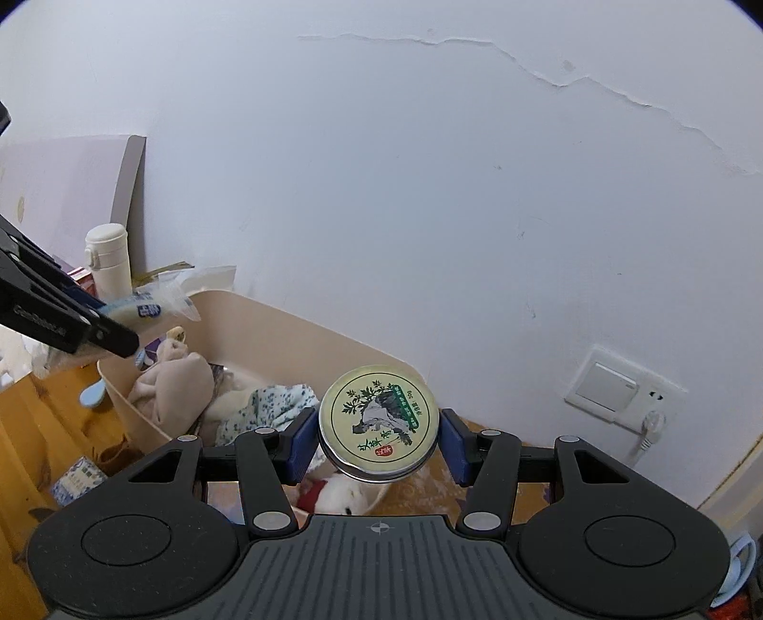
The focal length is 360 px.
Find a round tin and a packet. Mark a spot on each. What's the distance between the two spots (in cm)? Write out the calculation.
Round tin: pixel (378, 422), depth ≈ 13.1 cm
Packet: pixel (143, 310), depth ≈ 19.6 cm
Offset in the image plane ≈ 16.2 cm
Depth offset = 19.6 - 13.1 = 6.5 cm
Total distance = √(offset in the image plane² + depth offset²) = √(16.2² + 6.5²) = 17.5 cm
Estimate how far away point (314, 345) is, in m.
0.400
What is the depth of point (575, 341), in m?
0.387
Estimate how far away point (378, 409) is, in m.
0.134
